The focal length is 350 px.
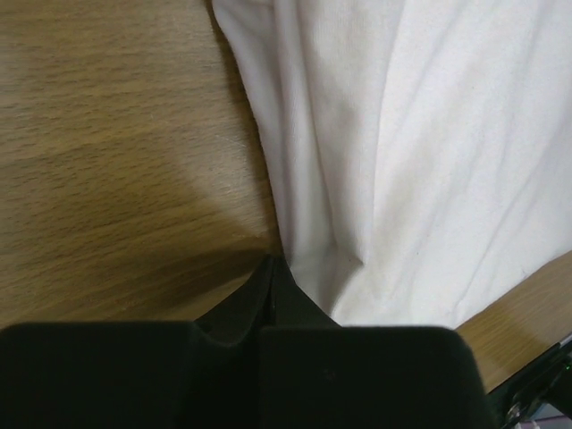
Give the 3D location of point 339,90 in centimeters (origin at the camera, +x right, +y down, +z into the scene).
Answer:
(1.4, -3.5, 9.6)

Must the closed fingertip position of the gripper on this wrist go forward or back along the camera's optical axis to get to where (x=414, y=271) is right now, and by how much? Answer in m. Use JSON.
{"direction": "forward", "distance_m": 0.028}

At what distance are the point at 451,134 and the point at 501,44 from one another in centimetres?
4.2

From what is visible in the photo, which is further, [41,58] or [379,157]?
[379,157]

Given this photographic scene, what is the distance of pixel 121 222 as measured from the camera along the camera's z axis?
0.119m

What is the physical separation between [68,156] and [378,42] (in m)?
0.095

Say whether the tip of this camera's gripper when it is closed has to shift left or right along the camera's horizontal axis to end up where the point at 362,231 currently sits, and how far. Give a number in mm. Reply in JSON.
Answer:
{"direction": "right", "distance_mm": 31}

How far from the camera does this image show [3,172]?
9.8cm

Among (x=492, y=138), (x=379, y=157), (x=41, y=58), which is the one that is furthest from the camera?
(x=492, y=138)

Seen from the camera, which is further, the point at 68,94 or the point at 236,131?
the point at 236,131

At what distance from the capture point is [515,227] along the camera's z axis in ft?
0.725

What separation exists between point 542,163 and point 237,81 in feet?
0.623

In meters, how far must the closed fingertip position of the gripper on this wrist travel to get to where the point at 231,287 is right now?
0.022

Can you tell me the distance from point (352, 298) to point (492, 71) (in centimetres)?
11.5

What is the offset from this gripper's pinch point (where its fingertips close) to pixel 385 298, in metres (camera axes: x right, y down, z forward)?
(0.054, 0.021, 0.022)

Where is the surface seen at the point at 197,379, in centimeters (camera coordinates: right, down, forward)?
(-1.0, 1.9, 4.0)

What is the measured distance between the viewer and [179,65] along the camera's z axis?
0.358ft

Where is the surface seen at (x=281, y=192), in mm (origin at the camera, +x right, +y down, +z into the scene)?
(-3, -10, 129)

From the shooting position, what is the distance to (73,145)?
0.339ft

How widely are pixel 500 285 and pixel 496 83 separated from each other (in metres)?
0.151

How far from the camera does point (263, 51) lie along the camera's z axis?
0.105m

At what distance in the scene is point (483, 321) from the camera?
29.8cm

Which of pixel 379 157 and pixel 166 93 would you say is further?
pixel 379 157

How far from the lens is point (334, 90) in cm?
9.6

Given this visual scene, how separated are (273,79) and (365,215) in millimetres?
52

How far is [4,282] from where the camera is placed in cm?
10.8

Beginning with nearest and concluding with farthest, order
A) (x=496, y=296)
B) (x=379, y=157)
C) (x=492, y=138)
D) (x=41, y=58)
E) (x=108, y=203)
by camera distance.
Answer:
1. (x=41, y=58)
2. (x=108, y=203)
3. (x=379, y=157)
4. (x=492, y=138)
5. (x=496, y=296)
